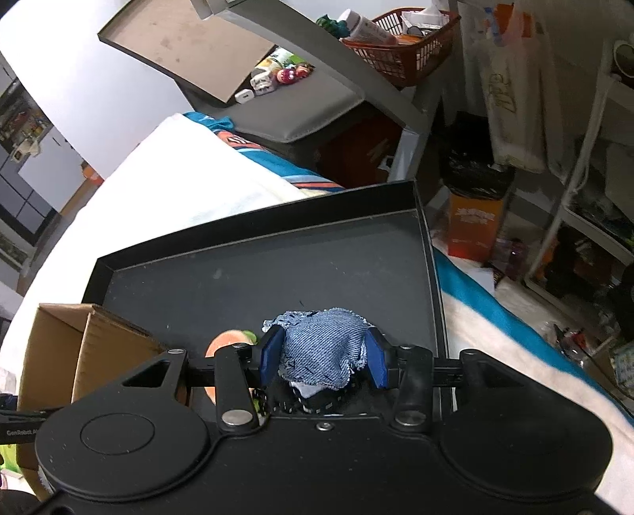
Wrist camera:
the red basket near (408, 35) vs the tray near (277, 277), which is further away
The red basket.
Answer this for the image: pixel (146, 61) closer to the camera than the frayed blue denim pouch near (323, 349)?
No.
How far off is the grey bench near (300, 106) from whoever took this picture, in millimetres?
Approximately 450 mm.
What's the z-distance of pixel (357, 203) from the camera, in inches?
Approximately 9.1 in.
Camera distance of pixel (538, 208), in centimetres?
Approximately 58.8 cm.
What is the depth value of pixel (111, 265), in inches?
Approximately 13.0 in.
